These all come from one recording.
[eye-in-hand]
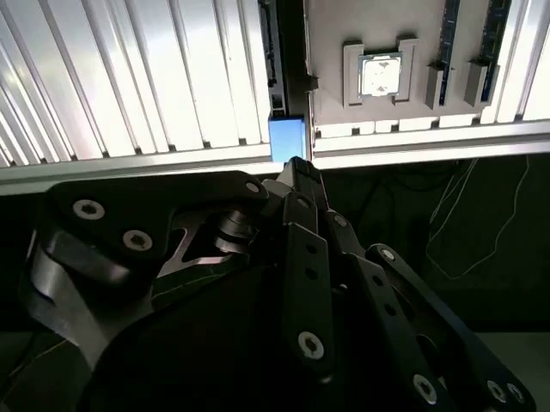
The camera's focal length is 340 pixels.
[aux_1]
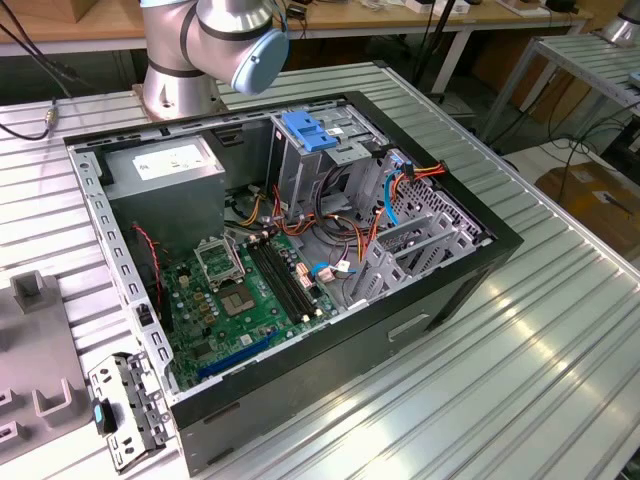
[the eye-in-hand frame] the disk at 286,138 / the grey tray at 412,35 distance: 188 mm
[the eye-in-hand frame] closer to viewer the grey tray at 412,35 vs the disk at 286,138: the disk
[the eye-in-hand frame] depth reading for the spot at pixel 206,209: 101 mm
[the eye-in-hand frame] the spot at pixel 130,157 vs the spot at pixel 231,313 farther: the spot at pixel 130,157
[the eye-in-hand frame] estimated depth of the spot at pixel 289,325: 66 mm
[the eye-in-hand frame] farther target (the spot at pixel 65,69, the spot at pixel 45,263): the spot at pixel 65,69
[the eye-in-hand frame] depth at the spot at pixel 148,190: 89 mm
